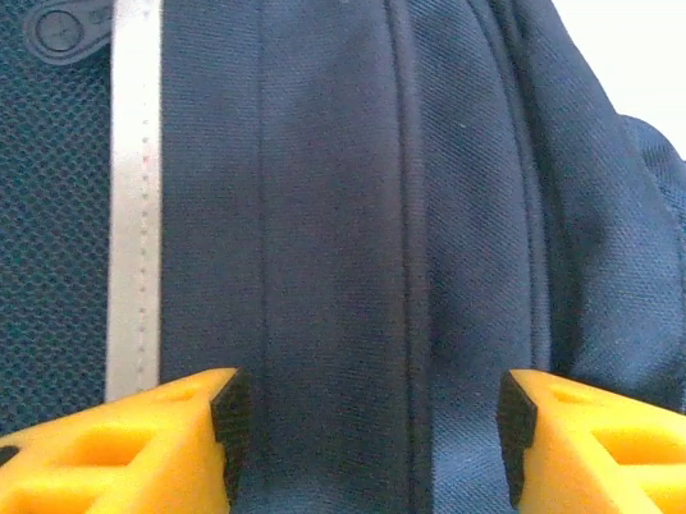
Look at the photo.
[request] How far left or right should I steer the arm to line up with the bag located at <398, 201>? Give it in inches.
[reply] 0.2 inches to the right.
[request] The navy fabric located at <33, 118> within 8.5 inches of the fingers' ends? Yes or no?
[reply] Yes.
[request] Measured only along the gripper's pointing direction, how far away from the fingertips is the bag? Give it in inches.
[reply] Around 0.8 inches.
